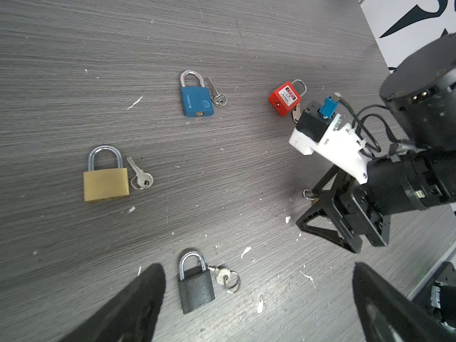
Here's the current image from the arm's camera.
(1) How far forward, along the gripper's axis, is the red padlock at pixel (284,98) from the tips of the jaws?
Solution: ~26.8cm
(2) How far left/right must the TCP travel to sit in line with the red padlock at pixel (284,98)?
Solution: right by 4.9cm
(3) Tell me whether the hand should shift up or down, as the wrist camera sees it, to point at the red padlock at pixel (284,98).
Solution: up
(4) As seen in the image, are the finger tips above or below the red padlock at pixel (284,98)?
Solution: below
